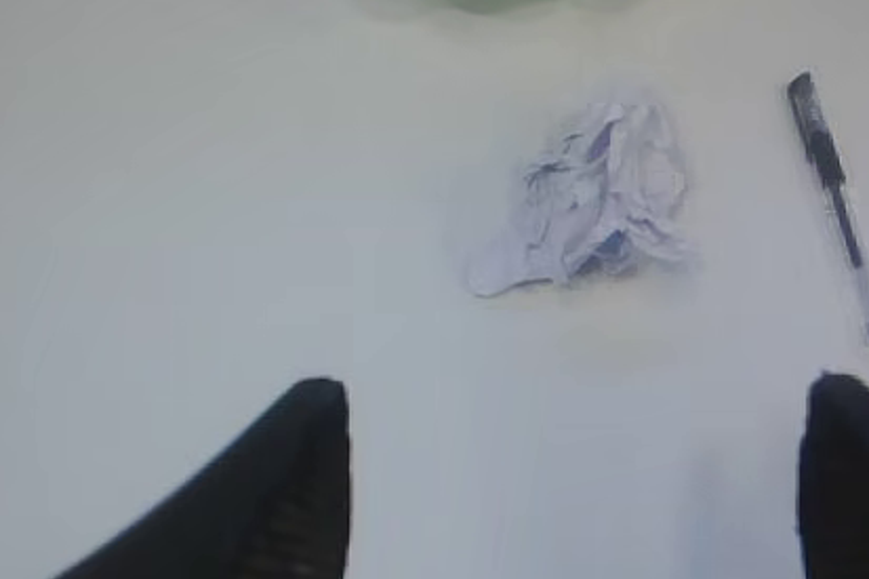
sideways alignment to the waste paper @ <585, 196> (centimeters) = right by 0.8
jaw tips to the waste paper @ <585, 196> forward along the gripper's pointing direction (centimeters) = 29.9
